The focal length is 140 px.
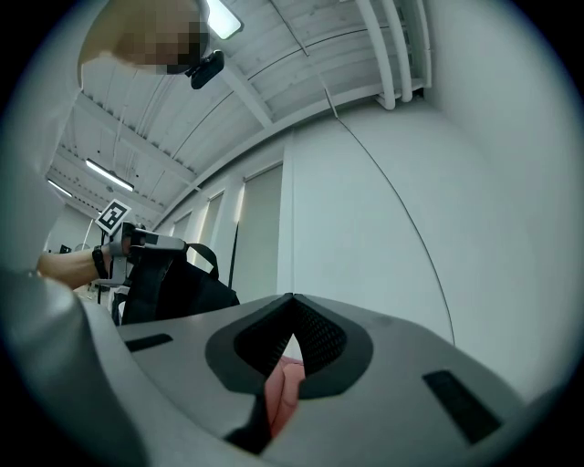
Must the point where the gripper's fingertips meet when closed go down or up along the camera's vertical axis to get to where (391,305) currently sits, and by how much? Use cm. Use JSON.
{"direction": "down", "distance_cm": 26.9}

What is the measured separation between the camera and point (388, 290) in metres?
0.50

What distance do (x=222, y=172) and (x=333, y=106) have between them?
67.90 inches

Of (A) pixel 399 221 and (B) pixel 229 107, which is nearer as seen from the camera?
(A) pixel 399 221

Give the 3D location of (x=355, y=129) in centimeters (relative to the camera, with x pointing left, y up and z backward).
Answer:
(-50.3, 81.9, -93.0)

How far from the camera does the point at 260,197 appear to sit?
4.869 ft

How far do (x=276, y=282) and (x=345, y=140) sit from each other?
123.2 centimetres

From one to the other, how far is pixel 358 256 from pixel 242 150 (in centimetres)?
168.5

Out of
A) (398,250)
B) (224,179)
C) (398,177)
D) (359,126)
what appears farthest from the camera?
(224,179)

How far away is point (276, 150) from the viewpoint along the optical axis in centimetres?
140.7

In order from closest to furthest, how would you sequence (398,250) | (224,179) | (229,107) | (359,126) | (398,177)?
(398,250), (398,177), (359,126), (229,107), (224,179)

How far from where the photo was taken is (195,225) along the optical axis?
190.7cm

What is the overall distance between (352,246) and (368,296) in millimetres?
248

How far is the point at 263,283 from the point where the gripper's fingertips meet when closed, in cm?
106.8

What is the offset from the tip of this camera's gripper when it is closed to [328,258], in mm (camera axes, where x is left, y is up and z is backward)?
(-188, -97, -586)

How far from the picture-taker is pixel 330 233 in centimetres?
74.0

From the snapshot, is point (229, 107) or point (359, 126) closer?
point (359, 126)

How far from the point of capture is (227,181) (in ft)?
5.38

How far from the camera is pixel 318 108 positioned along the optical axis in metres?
1.05

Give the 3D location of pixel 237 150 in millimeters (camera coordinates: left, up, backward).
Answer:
(688, 975, -1481)

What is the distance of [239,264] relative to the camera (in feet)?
4.23

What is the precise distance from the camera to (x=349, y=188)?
782 mm

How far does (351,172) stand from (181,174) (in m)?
2.48

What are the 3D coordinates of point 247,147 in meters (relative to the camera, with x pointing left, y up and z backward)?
(0.550, 0.981, -1.452)

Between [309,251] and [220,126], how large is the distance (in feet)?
5.82

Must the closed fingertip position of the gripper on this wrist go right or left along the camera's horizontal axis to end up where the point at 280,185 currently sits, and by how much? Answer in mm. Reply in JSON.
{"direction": "left", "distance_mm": 132}

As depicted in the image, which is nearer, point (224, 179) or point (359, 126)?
point (359, 126)
